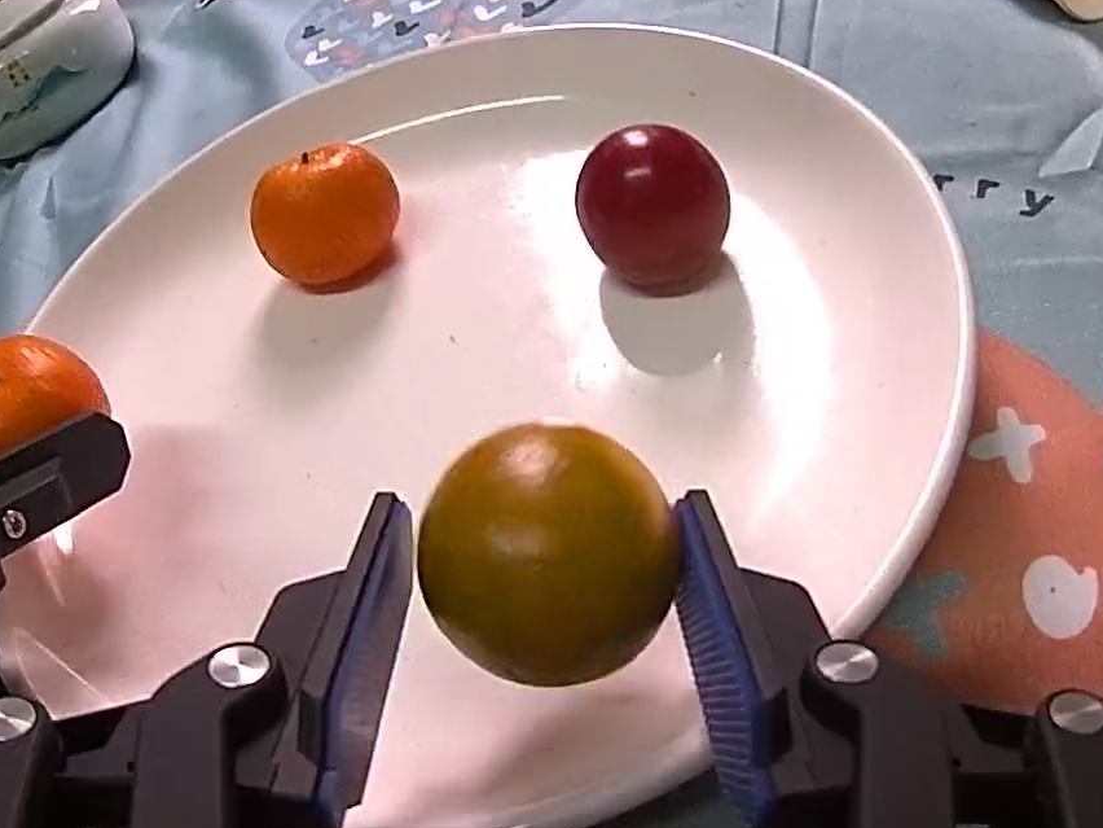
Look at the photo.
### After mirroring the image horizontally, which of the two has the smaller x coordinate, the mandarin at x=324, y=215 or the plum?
The plum.

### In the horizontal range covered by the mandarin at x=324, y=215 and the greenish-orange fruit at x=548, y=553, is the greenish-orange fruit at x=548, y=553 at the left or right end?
Right.

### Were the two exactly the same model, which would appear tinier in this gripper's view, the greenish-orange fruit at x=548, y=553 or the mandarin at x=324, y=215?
The mandarin.

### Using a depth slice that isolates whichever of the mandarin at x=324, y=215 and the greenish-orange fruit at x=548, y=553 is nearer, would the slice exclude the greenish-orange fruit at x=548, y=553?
No.

